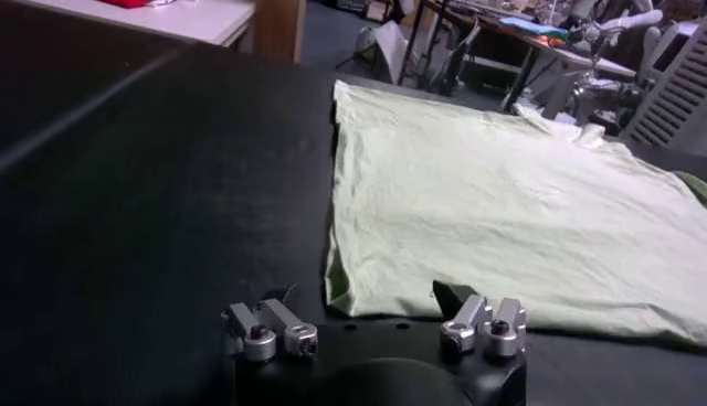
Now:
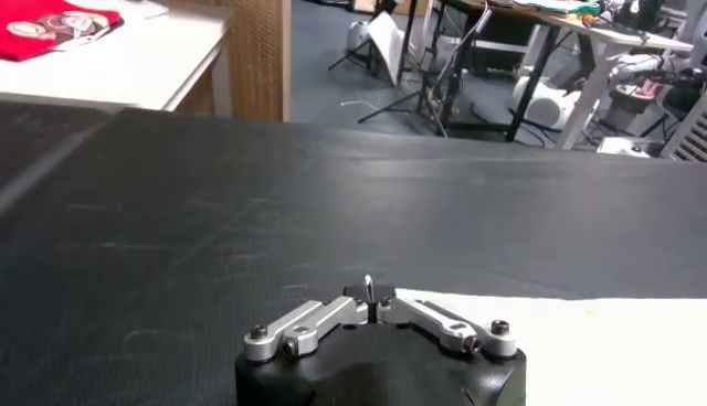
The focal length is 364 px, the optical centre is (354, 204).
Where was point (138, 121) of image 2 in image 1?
[205, 48]
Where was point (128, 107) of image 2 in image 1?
[199, 40]
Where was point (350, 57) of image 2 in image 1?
[357, 59]
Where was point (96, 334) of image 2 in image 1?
[201, 115]
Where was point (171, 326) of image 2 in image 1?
[233, 118]
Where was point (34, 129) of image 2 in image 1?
[149, 43]
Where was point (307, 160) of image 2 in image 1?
[303, 80]
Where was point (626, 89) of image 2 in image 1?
[603, 114]
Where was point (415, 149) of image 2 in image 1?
[370, 86]
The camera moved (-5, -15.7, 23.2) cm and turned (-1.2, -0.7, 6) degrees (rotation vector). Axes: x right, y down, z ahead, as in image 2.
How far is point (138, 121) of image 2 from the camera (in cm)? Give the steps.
In image 1: (205, 48)
Lens distortion: small
Without the rotation = (205, 48) rotated by (1.2, 0.7, -6) degrees = (193, 56)
Shift in y = 56 − 121 = -65 px
Pixels from centre = 56 − 204 = -148 px
Depth = (focal length × move down − pixels from centre × move ahead) / shift = (364 × (-15.7) − (-148) × 23.2) / (-65) = (-5714.8 − (-3433.6)) / (-65) = -2281.2 / (-65) = 35.1 cm
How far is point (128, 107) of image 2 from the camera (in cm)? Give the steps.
In image 1: (199, 40)
Lens distortion: small
Without the rotation = (199, 40) rotated by (1.2, 0.7, -6) degrees = (186, 49)
Shift in x = 186 − 128 = 58 px
Pixels from centre = 186 − 354 = -168 px
Depth = (focal length × move right − pixels from centre × move ahead) / shift = (364 × (-5) − (-168) × 23.2) / 58 = (-1820 − (-3897.6)) / 58 = 2077.6 / 58 = 35.8 cm
